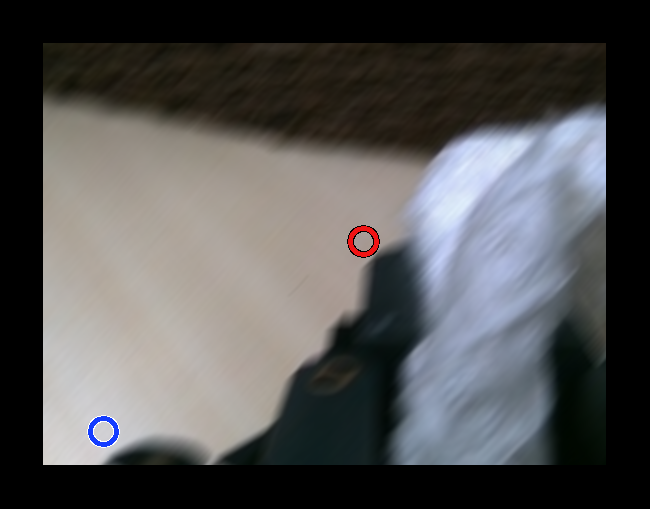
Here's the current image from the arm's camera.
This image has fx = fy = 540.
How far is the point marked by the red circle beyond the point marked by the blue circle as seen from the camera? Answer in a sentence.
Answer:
I'd say 3.4 cm.
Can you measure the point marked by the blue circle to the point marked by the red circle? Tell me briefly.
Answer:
About 10.0 cm apart.
